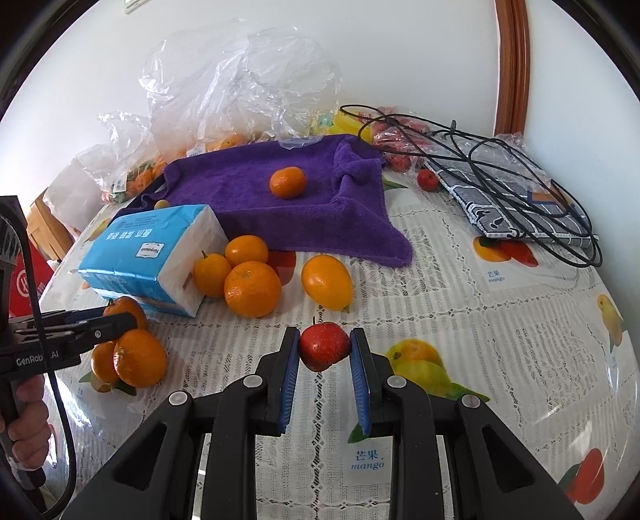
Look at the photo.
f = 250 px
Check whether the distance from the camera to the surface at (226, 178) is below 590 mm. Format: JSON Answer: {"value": true}
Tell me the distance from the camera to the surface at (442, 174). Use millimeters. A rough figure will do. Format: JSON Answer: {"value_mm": 264}
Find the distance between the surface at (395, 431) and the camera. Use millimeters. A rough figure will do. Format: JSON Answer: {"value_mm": 64}
